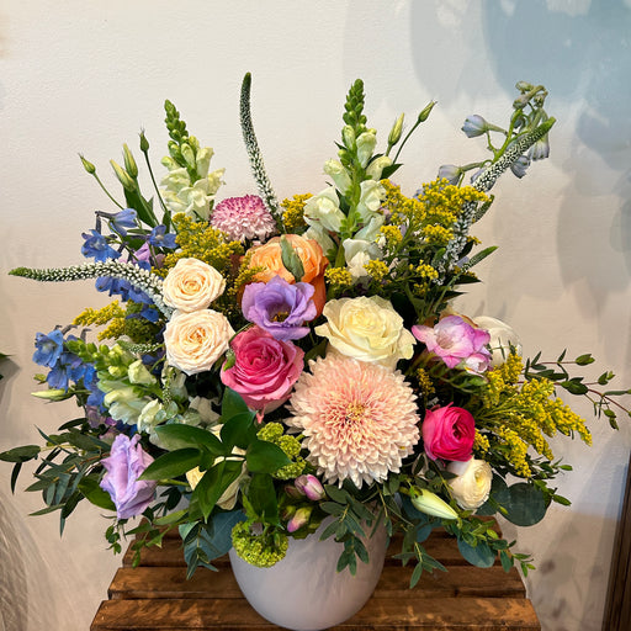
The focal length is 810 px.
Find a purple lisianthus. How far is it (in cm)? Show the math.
Position in the image: (127, 477)
Edges: (123, 434), (131, 517)
Apparent size = √((131 - 123)² + (517 - 434)²) = 83 px
Actual size ≈ 7.1 cm
Distance from the camera = focal length · actual size / apparent size = 810 · 7.1 / 83 = 69.3 cm
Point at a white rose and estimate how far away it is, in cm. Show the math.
Position in the image: (366, 330)
Edges: (323, 313), (413, 349)
Apparent size = √((413 - 323)² + (349 - 313)²) = 97 px
Actual size ≈ 8.3 cm
Distance from the camera = focal length · actual size / apparent size = 810 · 8.3 / 97 = 69.3 cm
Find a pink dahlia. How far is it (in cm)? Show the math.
Position in the image: (354, 418)
Edges: (309, 361), (399, 468)
Apparent size = √((399 - 309)² + (468 - 361)²) = 140 px
Actual size ≈ 11.7 cm
Distance from the camera = focal length · actual size / apparent size = 810 · 11.7 / 140 = 67.7 cm
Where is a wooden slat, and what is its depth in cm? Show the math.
Position in the image: (386, 584)
Edges: (112, 584), (523, 584)
Apparent size = 523 - 112 = 411 px
Actual size ≈ 45.3 cm
Distance from the camera = focal length · actual size / apparent size = 810 · 45.3 / 411 = 89.3 cm
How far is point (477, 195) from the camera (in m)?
0.684
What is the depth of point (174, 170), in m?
0.757
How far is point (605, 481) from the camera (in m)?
1.073
